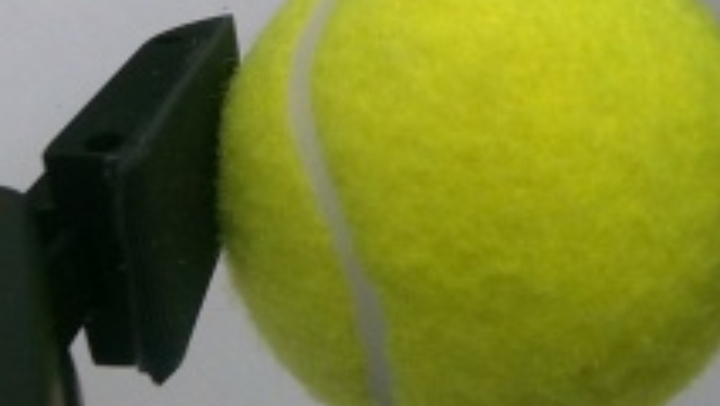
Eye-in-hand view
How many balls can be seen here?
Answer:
Just one
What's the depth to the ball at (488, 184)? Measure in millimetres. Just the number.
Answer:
76
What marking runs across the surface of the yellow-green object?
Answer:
A curved pale grey line runs down its left side.
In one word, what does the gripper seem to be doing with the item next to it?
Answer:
Grasping
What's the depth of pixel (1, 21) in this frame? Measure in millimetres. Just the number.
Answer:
305
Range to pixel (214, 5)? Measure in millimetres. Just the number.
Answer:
315
